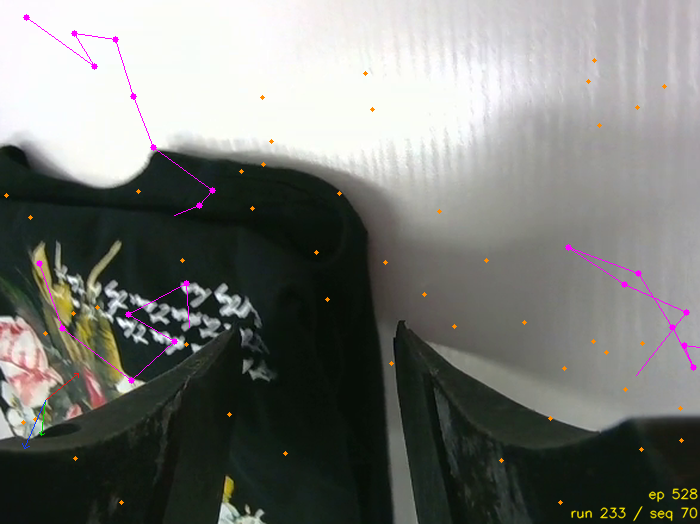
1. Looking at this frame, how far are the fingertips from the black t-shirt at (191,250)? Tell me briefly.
51 mm from the fingertips.
